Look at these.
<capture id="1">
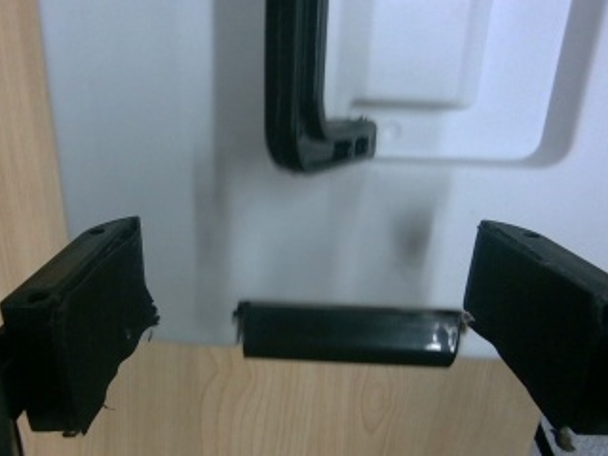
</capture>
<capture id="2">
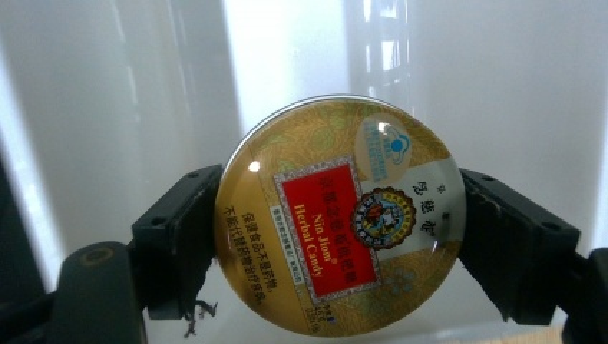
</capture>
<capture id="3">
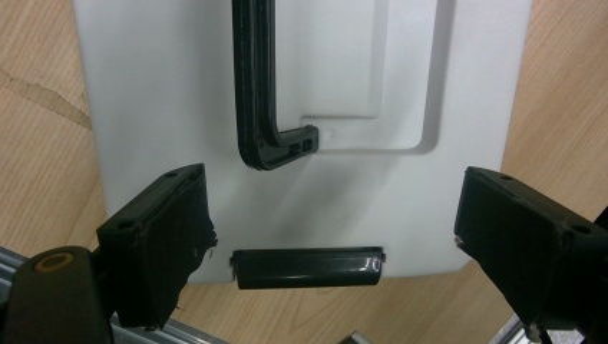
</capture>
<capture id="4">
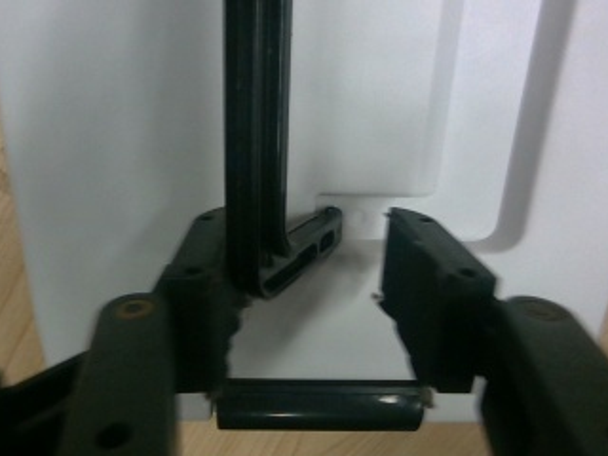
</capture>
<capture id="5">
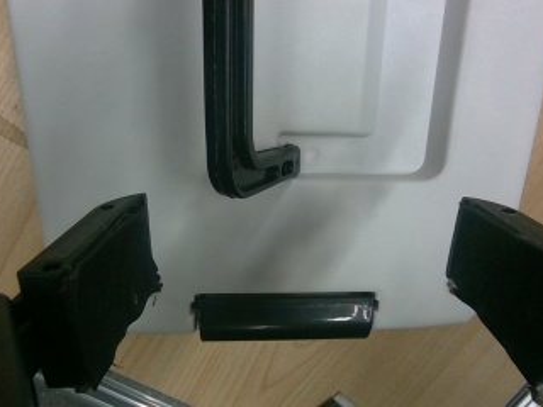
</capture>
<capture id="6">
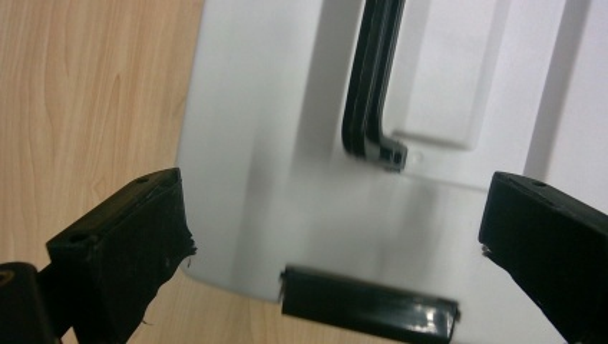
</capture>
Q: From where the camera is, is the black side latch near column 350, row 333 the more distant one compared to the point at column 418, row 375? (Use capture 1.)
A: no
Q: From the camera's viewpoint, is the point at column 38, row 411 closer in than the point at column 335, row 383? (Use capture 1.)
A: yes
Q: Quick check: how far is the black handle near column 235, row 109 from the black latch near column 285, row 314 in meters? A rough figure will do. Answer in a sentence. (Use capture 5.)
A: Going straight from the black handle near column 235, row 109 to the black latch near column 285, row 314 covers 0.09 m.
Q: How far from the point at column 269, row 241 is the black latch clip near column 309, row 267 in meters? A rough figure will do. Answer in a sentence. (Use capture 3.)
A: The black latch clip near column 309, row 267 and the point at column 269, row 241 sit about 0.02 m from each other.
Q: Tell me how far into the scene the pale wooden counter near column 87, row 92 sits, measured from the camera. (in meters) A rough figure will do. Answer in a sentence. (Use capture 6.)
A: The depth of the pale wooden counter near column 87, row 92 is 0.28 m.
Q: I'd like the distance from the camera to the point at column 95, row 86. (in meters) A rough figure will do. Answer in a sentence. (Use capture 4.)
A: The point at column 95, row 86 sits 0.10 m from the camera.
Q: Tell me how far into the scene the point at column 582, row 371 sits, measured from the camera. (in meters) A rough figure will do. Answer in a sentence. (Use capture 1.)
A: The camera is separated from the point at column 582, row 371 by 0.07 m.
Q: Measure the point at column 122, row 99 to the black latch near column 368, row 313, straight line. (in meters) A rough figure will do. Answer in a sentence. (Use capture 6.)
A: The point at column 122, row 99 and the black latch near column 368, row 313 are 0.27 m apart.
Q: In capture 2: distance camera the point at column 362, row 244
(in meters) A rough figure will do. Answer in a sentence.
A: The point at column 362, row 244 sits 0.08 m from the camera.
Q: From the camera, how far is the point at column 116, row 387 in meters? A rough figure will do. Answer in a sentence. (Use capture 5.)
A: The distance between the lens and the point at column 116, row 387 is 0.17 m.
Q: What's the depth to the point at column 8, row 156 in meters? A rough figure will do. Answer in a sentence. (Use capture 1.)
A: The point at column 8, row 156 has a depth from the camera of 0.25 m.
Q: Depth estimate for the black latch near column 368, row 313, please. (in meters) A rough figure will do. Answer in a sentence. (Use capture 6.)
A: Seen from the camera, the black latch near column 368, row 313 lies at a depth of 0.12 m.
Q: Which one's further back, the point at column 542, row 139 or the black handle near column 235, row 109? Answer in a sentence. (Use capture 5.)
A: Between the point at column 542, row 139 and the black handle near column 235, row 109, the more distant from the lens is the point at column 542, row 139.
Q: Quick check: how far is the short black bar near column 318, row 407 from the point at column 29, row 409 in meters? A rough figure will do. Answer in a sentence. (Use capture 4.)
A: The distance from the short black bar near column 318, row 407 to the point at column 29, row 409 is 0.09 m.
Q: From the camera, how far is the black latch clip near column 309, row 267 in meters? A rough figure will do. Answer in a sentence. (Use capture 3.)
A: The depth of the black latch clip near column 309, row 267 is 0.14 m.
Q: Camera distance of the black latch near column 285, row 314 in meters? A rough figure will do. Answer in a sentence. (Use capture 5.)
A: From where the picture was taken, the black latch near column 285, row 314 is about 0.14 m away.
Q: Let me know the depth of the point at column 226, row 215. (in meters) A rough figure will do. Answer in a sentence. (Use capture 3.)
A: The camera is separated from the point at column 226, row 215 by 0.14 m.
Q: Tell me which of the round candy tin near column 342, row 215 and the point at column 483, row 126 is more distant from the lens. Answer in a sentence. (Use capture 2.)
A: Between the round candy tin near column 342, row 215 and the point at column 483, row 126, the one lying at greater depth is the point at column 483, row 126.
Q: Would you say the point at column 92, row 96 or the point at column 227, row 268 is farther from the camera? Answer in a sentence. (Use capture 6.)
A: When the point at column 92, row 96 and the point at column 227, row 268 are compared by camera distance, the farther is the point at column 92, row 96.
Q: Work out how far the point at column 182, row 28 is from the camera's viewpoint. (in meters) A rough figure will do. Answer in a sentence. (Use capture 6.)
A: The distance between the camera and the point at column 182, row 28 comes out to 0.27 m.
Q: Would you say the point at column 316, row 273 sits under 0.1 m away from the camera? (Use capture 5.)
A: no
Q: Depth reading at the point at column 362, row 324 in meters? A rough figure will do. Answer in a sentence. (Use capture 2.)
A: Relative to the camera, the point at column 362, row 324 sits at a depth of 0.08 m.
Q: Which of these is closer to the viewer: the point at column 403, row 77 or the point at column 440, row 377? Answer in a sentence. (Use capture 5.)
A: For the point at column 403, row 77 versus the point at column 440, row 377, closer to the camera is the point at column 403, row 77.
